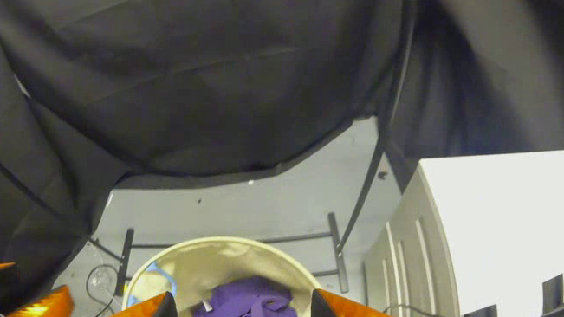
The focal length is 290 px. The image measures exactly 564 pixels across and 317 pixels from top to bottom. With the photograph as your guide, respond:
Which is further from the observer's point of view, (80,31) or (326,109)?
(326,109)

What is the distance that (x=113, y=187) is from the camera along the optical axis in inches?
45.72

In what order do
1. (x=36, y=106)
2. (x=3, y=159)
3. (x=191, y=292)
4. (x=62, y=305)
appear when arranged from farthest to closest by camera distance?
(x=36, y=106), (x=3, y=159), (x=191, y=292), (x=62, y=305)

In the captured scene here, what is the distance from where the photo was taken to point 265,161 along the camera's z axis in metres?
1.178

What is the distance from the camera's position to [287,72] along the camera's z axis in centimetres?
97.0

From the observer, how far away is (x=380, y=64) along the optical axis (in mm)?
1071

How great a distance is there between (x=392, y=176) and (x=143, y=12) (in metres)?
1.152

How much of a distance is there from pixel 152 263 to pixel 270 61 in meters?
0.824

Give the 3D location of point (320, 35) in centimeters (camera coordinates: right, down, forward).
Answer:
(15.3, -51.0, 91.6)

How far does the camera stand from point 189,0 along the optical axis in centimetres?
75.6

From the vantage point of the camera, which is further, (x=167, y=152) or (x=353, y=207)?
(x=167, y=152)

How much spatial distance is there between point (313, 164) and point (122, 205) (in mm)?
883

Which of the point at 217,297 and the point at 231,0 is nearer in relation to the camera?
the point at 217,297

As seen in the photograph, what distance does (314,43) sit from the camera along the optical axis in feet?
3.059

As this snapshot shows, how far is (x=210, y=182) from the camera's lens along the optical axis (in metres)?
1.128

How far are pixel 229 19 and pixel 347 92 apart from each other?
1.905ft

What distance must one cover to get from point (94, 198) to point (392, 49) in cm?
153.7

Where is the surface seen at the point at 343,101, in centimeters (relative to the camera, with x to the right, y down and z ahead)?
(26.6, -27.3, 113.8)

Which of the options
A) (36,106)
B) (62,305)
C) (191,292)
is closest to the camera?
(62,305)

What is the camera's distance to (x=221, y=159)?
3.745 ft

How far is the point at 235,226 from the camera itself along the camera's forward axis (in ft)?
3.212

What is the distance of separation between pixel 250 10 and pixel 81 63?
2.209ft

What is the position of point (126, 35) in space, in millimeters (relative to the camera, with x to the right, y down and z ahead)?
(-530, -512, 785)
